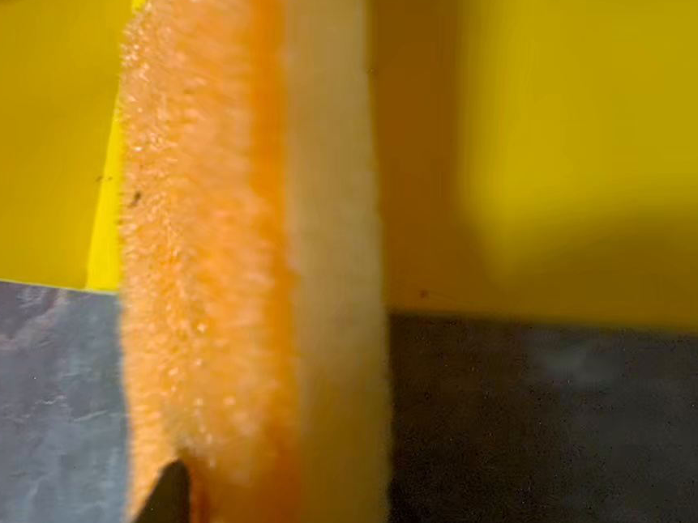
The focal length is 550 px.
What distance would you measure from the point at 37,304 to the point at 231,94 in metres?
0.17

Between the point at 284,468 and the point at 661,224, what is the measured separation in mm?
58

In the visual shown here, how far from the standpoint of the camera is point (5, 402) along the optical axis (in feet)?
0.69

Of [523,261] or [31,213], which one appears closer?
[523,261]

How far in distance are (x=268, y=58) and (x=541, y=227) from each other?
0.160 feet

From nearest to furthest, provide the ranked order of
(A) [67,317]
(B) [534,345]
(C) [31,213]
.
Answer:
(B) [534,345], (C) [31,213], (A) [67,317]

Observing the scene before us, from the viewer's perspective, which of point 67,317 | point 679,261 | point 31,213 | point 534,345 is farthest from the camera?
point 67,317

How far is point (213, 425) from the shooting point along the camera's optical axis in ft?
0.28

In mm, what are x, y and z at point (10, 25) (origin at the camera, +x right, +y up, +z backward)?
(-100, 65, -141)

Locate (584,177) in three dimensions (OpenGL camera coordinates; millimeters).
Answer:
(33, 12, -84)

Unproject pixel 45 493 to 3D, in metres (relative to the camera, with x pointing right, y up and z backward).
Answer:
(-0.102, -0.072, -0.181)

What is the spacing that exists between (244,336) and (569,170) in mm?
53

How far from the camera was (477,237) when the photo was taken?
9.3 cm

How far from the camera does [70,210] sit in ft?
0.52

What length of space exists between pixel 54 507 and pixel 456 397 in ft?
0.47

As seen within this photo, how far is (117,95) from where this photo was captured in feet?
0.56

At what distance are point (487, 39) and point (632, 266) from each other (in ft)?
0.13

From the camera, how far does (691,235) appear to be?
7.6 cm

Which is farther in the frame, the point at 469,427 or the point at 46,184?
the point at 46,184

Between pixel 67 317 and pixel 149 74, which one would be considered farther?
pixel 67 317

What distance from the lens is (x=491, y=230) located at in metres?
0.09

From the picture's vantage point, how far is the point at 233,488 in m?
0.08

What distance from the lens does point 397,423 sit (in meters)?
0.11
